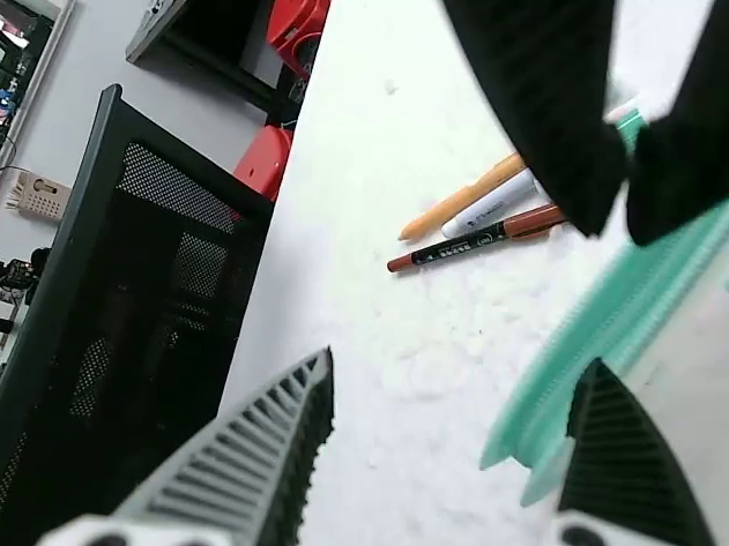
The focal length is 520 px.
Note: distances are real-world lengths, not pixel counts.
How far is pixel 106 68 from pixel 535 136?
2395 mm

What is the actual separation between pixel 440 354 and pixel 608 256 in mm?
115

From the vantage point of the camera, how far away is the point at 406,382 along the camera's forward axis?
1.123ft

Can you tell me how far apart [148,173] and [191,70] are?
205.9 cm

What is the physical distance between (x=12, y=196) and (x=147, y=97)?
28.21 inches

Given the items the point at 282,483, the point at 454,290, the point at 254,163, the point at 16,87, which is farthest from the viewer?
the point at 16,87

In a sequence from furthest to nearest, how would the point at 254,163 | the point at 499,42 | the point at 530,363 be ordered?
the point at 254,163
the point at 530,363
the point at 499,42

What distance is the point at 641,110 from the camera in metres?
0.28

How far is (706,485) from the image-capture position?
0.20m

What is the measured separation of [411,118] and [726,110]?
1.245 feet

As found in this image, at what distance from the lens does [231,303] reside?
0.60 metres

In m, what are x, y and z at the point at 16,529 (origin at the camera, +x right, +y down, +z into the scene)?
(-0.290, 0.214, 0.429)

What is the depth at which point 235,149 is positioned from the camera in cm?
239.0

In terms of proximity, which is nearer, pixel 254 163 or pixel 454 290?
pixel 454 290

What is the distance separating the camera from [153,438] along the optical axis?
526mm

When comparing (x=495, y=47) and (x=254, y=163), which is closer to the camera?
(x=495, y=47)

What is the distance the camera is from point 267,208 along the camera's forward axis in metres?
0.65

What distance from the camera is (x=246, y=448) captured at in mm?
93

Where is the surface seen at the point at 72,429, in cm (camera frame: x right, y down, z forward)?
(-25.1, 13.5, 44.9)

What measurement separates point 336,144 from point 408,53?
0.11 m

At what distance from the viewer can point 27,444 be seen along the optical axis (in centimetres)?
40.9

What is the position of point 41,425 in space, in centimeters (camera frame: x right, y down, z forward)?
(-25.9, 12.2, 41.8)
